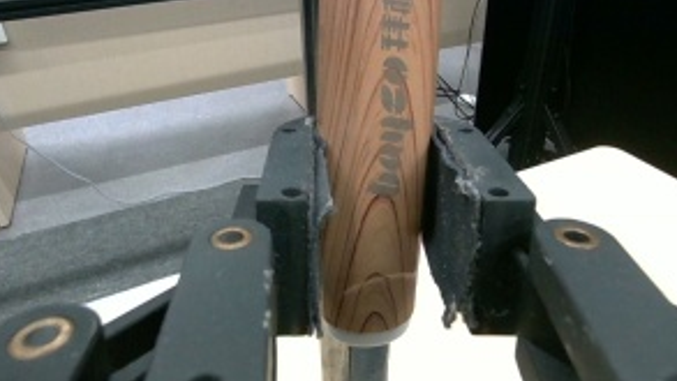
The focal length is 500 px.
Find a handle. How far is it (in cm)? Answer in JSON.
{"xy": [375, 77], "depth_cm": 9.5}
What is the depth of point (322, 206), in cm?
9.1
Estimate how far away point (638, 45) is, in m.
1.303
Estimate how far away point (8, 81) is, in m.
1.331
